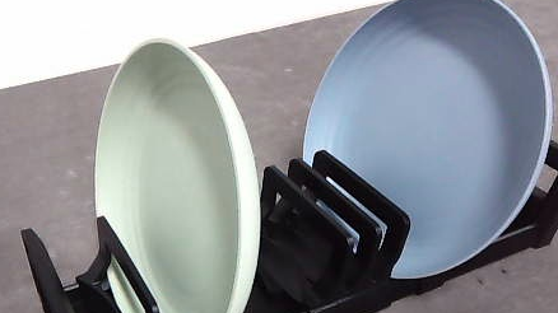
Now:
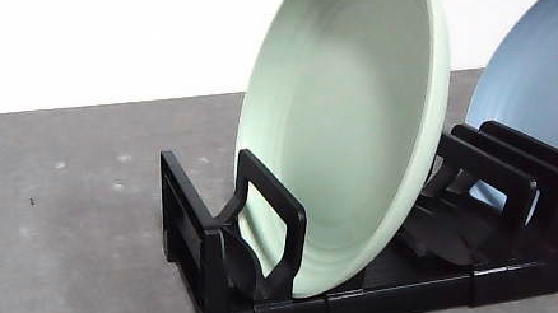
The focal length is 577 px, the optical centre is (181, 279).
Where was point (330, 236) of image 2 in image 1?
[189, 304]
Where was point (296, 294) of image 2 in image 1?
out of view
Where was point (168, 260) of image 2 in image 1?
out of view
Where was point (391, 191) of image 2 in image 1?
[226, 292]
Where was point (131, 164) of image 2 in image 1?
out of view
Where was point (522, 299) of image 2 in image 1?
out of view
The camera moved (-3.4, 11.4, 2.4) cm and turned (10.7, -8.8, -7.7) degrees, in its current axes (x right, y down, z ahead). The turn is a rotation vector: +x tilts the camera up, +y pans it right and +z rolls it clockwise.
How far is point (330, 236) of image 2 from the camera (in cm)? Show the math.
Same point in image 1: (189, 304)
Lens distortion: small
With the camera's turn undone = (189, 304) rotated by (-10.7, 8.8, 7.7) degrees = (269, 422)
Shift in y = 422 - 236 = 186 px
Pixels from centre = 422 - 279 = 143 px
Depth = (focal length * move down - pixels from centre * move ahead) / shift = (577 * 11.4 - 143 * 2.4) / 186 = (6577.8 - 343.2) / 186 = 6234.6 / 186 = 33.5 cm
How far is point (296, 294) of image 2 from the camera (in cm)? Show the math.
Same point in image 1: out of view, so can't triangulate
Estimated depth ~ 32.4 cm
